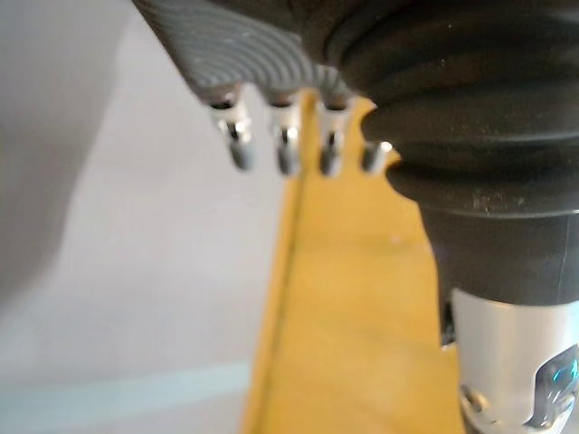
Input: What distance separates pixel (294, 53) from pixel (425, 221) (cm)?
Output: 7.3
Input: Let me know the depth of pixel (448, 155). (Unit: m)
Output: 0.063
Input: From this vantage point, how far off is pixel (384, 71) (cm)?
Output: 6.2
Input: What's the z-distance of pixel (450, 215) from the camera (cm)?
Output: 7.9
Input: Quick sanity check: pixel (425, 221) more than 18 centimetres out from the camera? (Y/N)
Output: N
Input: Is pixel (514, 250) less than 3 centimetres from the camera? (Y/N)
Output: N
